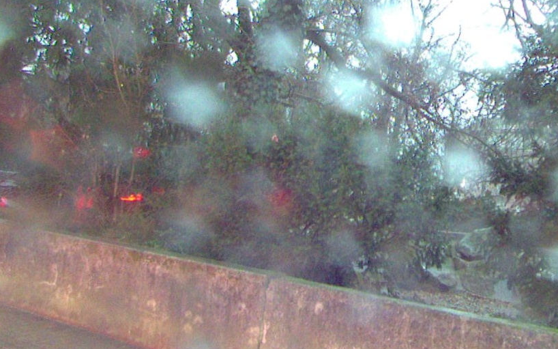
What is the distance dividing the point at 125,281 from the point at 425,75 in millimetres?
6729

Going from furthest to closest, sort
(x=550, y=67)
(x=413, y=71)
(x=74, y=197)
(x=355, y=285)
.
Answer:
(x=413, y=71) → (x=74, y=197) → (x=355, y=285) → (x=550, y=67)

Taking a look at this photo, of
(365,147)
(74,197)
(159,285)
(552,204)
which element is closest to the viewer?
(552,204)

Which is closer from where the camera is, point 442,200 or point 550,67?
point 550,67

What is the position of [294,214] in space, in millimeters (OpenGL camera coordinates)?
(153, -356, -6180)

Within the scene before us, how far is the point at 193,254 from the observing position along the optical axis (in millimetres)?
7254

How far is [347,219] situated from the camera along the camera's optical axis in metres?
6.05

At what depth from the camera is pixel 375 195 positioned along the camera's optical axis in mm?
5983

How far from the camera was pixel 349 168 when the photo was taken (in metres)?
6.04

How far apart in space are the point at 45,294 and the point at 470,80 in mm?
9215

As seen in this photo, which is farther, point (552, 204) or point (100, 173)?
point (100, 173)

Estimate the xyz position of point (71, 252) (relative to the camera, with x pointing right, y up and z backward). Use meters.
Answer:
(-1.92, -0.71, -6.63)

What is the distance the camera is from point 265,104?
26.2 ft

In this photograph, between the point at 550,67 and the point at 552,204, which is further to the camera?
the point at 552,204

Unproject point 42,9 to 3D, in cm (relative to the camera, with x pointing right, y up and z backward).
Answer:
(-289, 195, -901)

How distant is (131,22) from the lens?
388 inches

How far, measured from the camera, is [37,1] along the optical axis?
876 centimetres

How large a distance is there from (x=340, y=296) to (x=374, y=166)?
115cm

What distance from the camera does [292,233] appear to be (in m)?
6.27

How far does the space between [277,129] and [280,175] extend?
423 millimetres

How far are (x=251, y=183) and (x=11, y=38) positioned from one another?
3794 mm

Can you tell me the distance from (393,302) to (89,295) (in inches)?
109

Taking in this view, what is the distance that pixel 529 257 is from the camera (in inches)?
217
